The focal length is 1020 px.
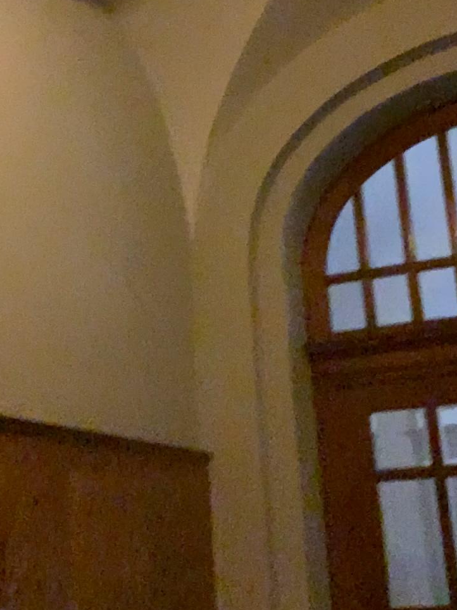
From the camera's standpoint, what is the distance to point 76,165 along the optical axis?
4.68 metres

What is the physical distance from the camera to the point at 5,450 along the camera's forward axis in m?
3.81

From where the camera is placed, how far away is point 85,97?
4.88m

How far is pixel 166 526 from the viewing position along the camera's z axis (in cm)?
499

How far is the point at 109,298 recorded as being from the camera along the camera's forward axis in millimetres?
4810

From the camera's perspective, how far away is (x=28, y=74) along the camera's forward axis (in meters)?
4.38

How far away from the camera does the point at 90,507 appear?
14.2 feet
